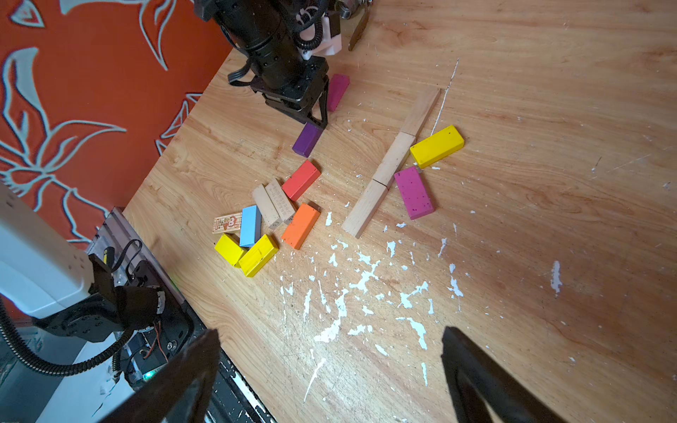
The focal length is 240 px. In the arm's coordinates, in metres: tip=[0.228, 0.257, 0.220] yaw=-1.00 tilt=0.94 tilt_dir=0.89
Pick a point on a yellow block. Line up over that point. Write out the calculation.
Yellow block: pixel (436, 145)
Going straight down, the gripper lands at: (402, 325)
Gap right in the image ≈ 0.066 m
Gap up in the image ≈ 0.200 m
Image right, in the arm's axes = (cos(yaw), sin(yaw)) = (cos(-1.00), sin(-1.00)) = (0.540, -0.841)
Image up, in the arm's axes = (-sin(yaw), cos(yaw)) = (0.841, 0.540)
Move = gap right × image right + gap up × image up = 0.066 × (0.540, -0.841) + 0.200 × (0.841, 0.540) = (0.204, 0.052) m
Target = tip + move = (0.228, 0.257) + (0.204, 0.052) = (0.432, 0.309) m
Distance to move = √(0.204² + 0.052²) = 0.211 m
Lined up before moving (within 0.02 m)? 0.211 ≥ 0.02, so no
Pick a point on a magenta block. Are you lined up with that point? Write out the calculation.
Magenta block: pixel (413, 192)
Going straight down, the gripper lands at: (402, 325)
Gap right in the image ≈ 0.031 m
Gap up in the image ≈ 0.143 m
Image right, in the arm's axes = (cos(yaw), sin(yaw)) = (cos(-1.00), sin(-1.00)) = (0.540, -0.841)
Image up, in the arm's axes = (-sin(yaw), cos(yaw)) = (0.841, 0.540)
Move = gap right × image right + gap up × image up = 0.031 × (0.540, -0.841) + 0.143 × (0.841, 0.540) = (0.137, 0.051) m
Target = tip + move = (0.228, 0.257) + (0.137, 0.051) = (0.365, 0.308) m
Distance to move = √(0.137² + 0.051²) = 0.146 m
Lined up (within 0.02 m)? 0.146 ≥ 0.02, so no
